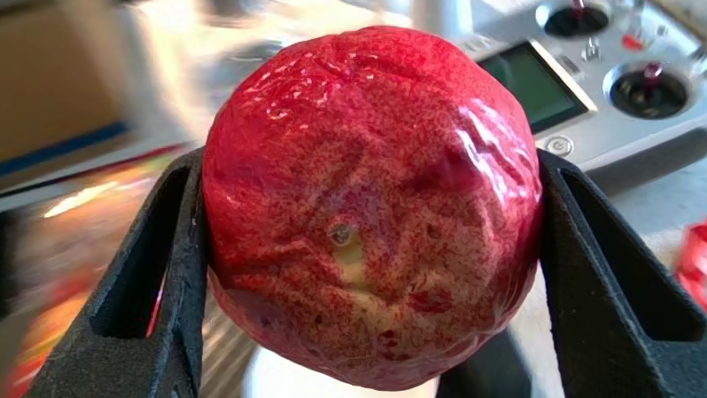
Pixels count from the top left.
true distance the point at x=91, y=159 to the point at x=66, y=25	11.9 cm
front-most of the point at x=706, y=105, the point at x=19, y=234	The point at x=706, y=105
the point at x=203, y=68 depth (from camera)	56.0 cm
